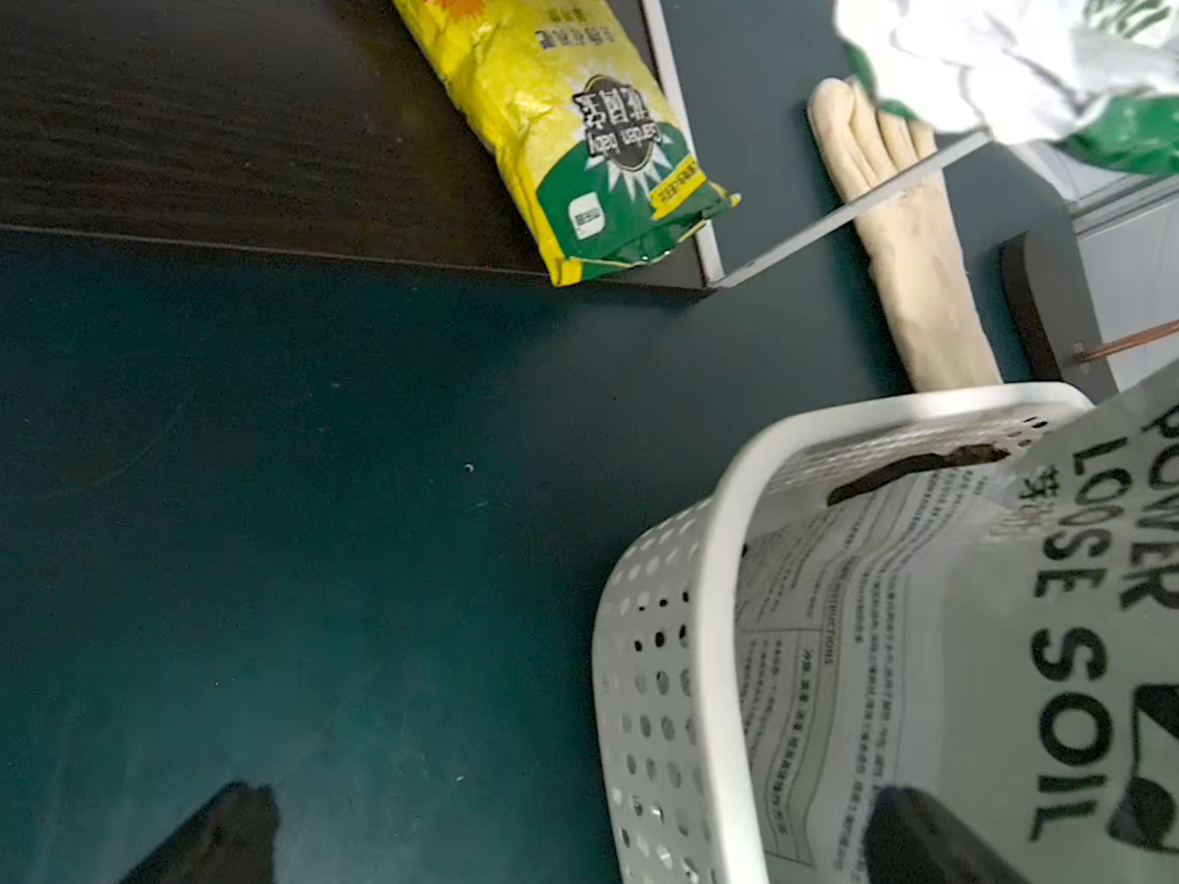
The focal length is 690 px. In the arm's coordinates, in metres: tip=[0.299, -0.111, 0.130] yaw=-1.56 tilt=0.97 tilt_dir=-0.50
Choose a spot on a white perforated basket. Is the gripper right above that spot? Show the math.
White perforated basket: pixel (666, 652)
Spot straight below the gripper: (321, 764)
Offset right in the picture ≈ 0.071 m
Offset up in the picture ≈ 0.027 m
Picture right, in the arm's axes = (cos(yaw), sin(yaw)) = (cos(-1.56), sin(-1.56)) = (0.011, -1.000)
Picture up, in the arm's axes = (-sin(yaw), cos(yaw)) = (1.000, 0.011)
Move = offset right × picture right + offset up × picture up = 0.071 × (0.011, -1.000) + 0.027 × (1.000, 0.011) = (0.028, -0.071) m
New position = tip + move = (0.299, -0.111) + (0.028, -0.071) = (0.327, -0.182) m
Distance to move = √(0.028² + (-0.071)²) = 0.076 m
Lined up (within 0.02 m)? 0.076 ≥ 0.02, so no
